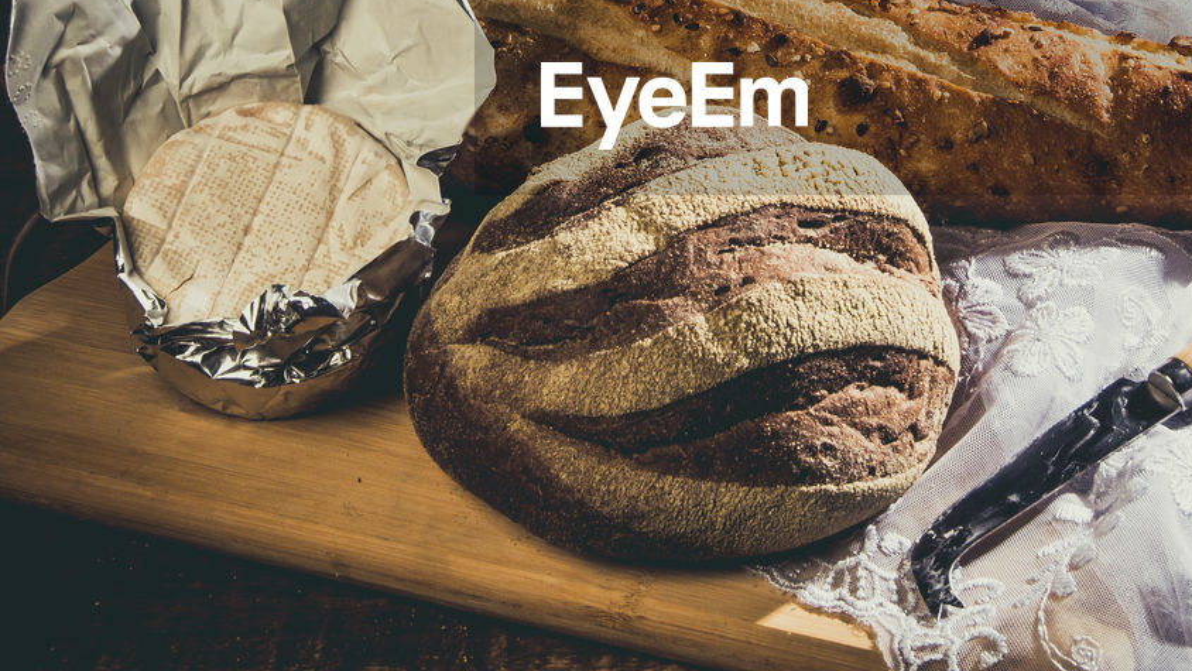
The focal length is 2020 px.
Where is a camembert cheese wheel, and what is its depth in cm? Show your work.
Position in the image: (260, 208)
Edges: (130, 243), (401, 171)
Span in the image = √((401 - 130)² + (243 - 171)²) = 280 px
Physical span ≈ 7.4 cm
Distance from the camera = focal length · physical span / span in the image = 2020 · 7.4 / 280 = 53.4 cm
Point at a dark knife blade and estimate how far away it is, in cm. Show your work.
Position in the image: (1050, 471)
Edges: (915, 572), (1187, 366)
Span in the image = √((1187 - 915)² + (572 - 366)²) = 341 px
Physical span ≈ 8.3 cm
Distance from the camera = focal length · physical span / span in the image = 2020 · 8.3 / 341 = 49.2 cm
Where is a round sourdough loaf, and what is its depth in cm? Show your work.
Position in the image: (688, 346)
Edges: (406, 384), (942, 314)
Span in the image = √((942 - 406)² + (384 - 314)²) = 541 px
Physical span ≈ 13.2 cm
Distance from the camera = focal length · physical span / span in the image = 2020 · 13.2 / 541 = 49.3 cm
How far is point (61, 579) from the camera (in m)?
0.507
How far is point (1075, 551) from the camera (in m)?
0.483
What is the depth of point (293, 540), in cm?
50.2
